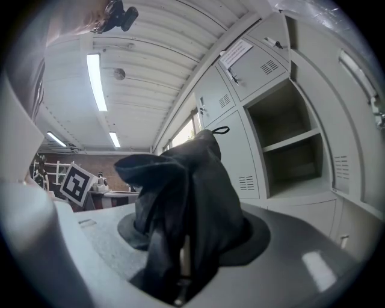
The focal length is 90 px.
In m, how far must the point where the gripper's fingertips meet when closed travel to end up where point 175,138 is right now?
3.285

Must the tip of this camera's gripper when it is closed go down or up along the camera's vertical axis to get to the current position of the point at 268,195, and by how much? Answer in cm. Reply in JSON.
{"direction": "down", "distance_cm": 11.3}

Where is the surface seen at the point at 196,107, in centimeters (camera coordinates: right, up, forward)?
(8.9, 112.7, 207.7)

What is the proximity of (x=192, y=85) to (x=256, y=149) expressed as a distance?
6.082 feet

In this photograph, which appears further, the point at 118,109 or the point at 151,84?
the point at 118,109

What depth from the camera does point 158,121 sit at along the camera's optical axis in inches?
113.70

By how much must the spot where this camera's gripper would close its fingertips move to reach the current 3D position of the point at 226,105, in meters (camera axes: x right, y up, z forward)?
(0.199, 0.321, 0.350)

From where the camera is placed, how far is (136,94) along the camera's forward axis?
1717mm

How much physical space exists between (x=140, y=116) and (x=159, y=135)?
1117mm

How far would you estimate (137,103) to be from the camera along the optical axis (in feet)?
6.473

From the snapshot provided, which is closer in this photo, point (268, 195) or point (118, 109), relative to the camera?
point (268, 195)

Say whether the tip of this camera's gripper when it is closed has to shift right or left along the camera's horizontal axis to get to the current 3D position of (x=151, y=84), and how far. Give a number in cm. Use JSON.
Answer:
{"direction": "left", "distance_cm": 88.3}

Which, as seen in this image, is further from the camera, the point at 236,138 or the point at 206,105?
the point at 206,105

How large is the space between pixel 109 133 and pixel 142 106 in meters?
1.695

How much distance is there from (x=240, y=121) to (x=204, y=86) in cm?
46.9

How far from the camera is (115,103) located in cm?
173.3

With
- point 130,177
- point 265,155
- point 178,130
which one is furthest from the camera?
point 178,130

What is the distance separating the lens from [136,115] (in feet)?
7.780

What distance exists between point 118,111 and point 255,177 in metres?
3.173

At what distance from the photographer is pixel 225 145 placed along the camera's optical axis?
0.468 meters

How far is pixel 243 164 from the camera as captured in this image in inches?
14.91

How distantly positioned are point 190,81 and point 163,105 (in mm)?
1036

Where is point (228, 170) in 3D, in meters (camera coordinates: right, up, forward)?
(0.185, -0.090, 0.442)

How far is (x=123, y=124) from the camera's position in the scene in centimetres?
257.6

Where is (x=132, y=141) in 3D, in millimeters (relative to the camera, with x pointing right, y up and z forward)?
(-2833, 553, 3773)

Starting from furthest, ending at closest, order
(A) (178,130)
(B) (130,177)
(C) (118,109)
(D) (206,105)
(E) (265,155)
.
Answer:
(A) (178,130)
(C) (118,109)
(D) (206,105)
(E) (265,155)
(B) (130,177)

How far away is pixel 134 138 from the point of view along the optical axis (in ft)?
11.796
